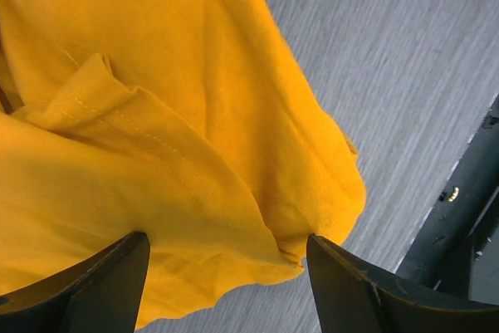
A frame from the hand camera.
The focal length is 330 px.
In this photo, the way the dark rail @ <457, 208> must go, left or right, to reach the shirt @ <134, 149> is left.
the dark rail @ <457, 208> is the destination; in depth from the camera, the shirt @ <134, 149> goes farther
In image terms, the vertical direction the shirt @ <134, 149> must move to reach the dark rail @ <457, 208> is down.
